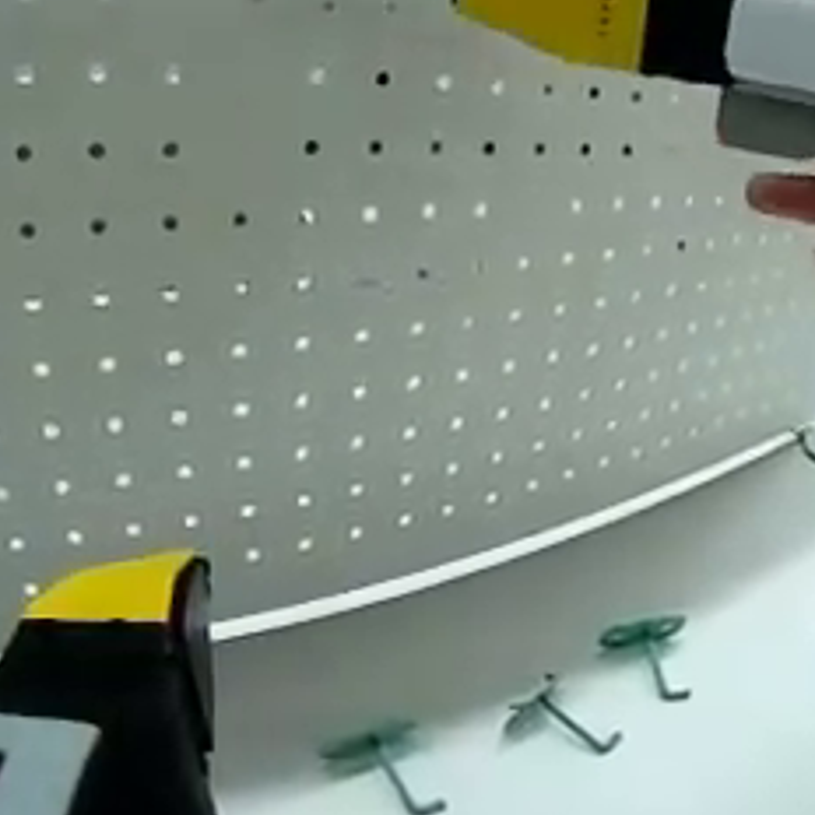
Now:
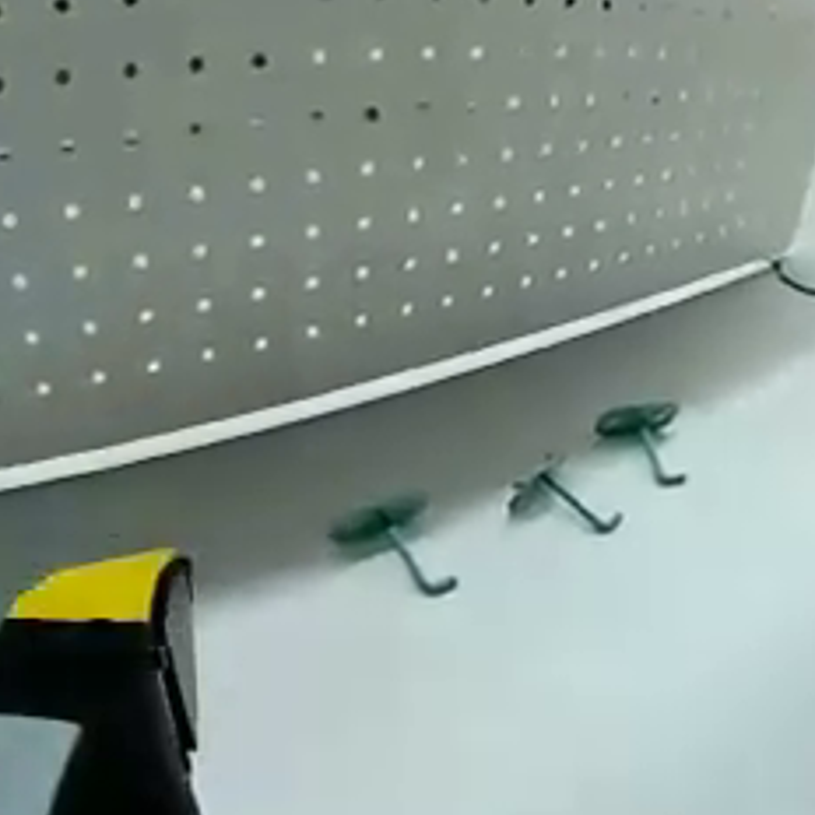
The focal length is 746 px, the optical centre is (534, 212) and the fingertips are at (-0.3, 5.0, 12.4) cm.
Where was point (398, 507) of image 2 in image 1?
[388, 730]
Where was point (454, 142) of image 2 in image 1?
[458, 305]
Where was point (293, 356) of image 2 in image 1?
[283, 528]
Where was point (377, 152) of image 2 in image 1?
[374, 319]
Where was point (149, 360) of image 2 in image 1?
[133, 524]
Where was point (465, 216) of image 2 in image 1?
[470, 382]
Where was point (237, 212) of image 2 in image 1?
[223, 379]
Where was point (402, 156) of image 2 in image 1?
[400, 322]
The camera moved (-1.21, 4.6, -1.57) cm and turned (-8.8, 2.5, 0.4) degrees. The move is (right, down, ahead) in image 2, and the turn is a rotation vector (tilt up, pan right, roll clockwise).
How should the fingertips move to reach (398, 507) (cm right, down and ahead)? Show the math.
In image 1: (388, 730)
Lens distortion: too large to triangulate
Depth ≈ 29.2 cm
Right of the camera ≈ -5.7 cm
Down from the camera ≈ 12.4 cm
Offset = (right, down, depth) - fingertips = (-5.7, 12.4, 29.2) - (-0.3, 5.0, 12.4) = (-5.4, 7.4, 16.8) cm
Between the fingers? no
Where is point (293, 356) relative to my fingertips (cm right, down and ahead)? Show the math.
In image 1: (283, 528)
Lens distortion: too large to triangulate
Depth ≈ 33.4 cm
Right of the camera ≈ -11.3 cm
Down from the camera ≈ 6.8 cm
Offset = (right, down, depth) - fingertips = (-11.3, 6.8, 33.4) - (-0.3, 5.0, 12.4) = (-11.0, 1.8, 21.0) cm
Between the fingers? no
